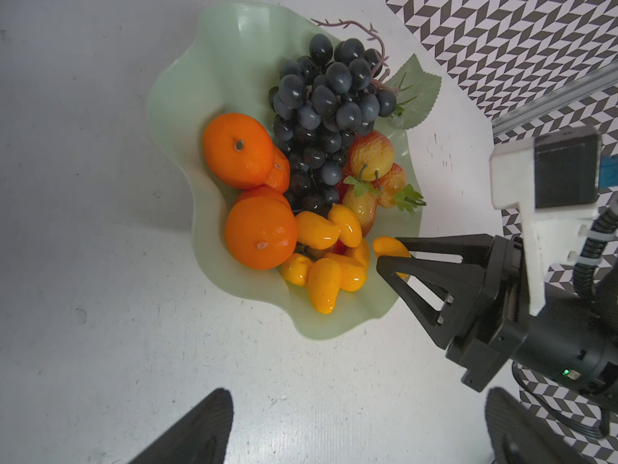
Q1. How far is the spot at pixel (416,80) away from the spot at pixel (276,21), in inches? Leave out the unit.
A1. 4.6

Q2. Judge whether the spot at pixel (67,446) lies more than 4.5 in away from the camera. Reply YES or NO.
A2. YES

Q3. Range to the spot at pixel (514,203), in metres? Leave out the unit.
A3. 0.126

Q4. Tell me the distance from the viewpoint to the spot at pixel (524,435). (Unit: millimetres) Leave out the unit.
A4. 62

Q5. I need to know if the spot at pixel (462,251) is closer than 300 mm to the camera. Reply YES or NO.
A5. YES

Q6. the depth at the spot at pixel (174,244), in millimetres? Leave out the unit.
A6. 187

